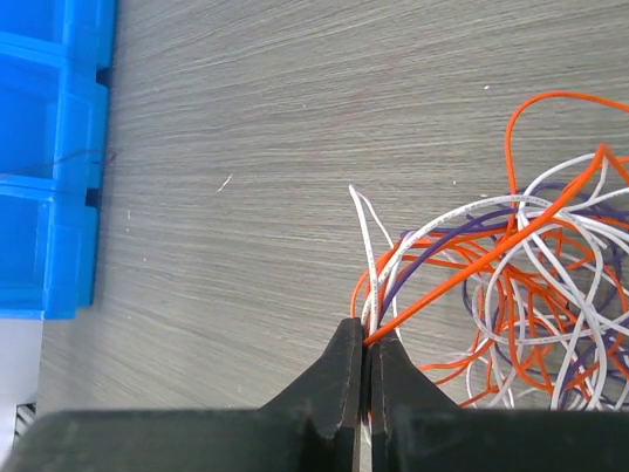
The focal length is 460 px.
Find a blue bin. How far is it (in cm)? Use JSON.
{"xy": [29, 269], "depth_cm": 69.1}
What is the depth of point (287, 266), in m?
0.367
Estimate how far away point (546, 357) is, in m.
0.245
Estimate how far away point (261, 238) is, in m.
0.386
